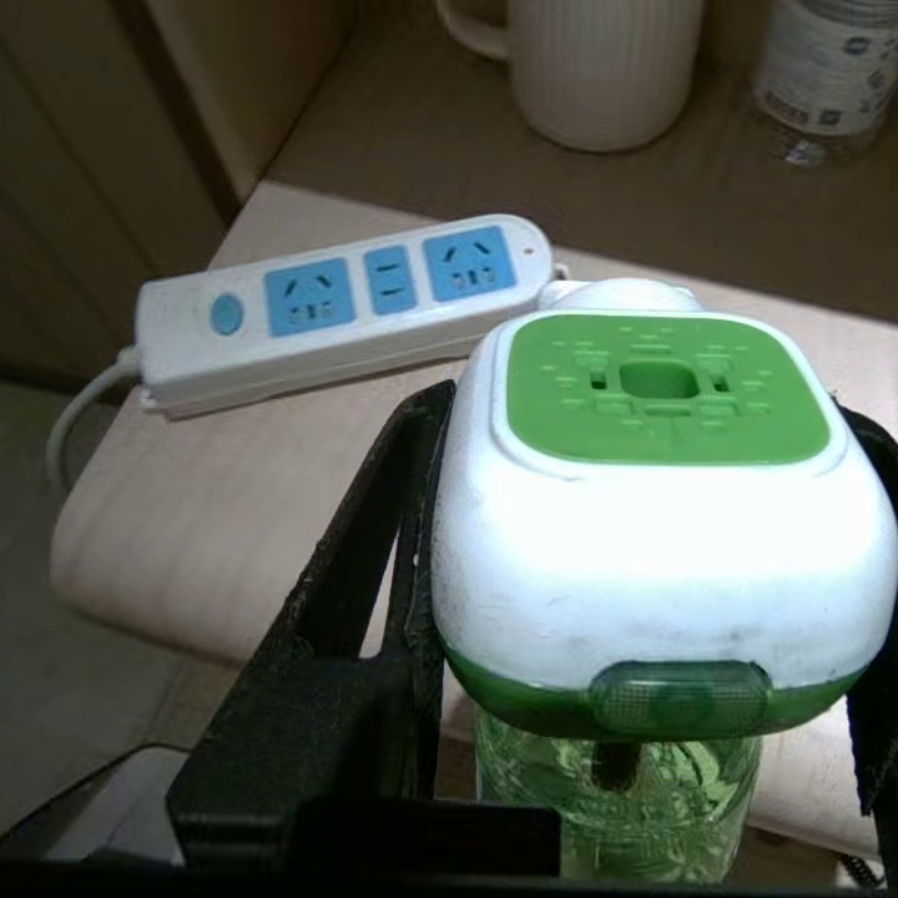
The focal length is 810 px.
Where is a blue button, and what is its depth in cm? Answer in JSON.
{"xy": [227, 307], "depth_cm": 34.1}
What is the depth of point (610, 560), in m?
0.07
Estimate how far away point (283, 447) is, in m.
0.35
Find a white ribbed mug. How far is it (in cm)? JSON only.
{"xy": [599, 54], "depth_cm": 37.1}
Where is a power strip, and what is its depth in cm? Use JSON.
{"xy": [294, 322], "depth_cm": 33.9}
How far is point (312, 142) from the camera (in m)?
0.43
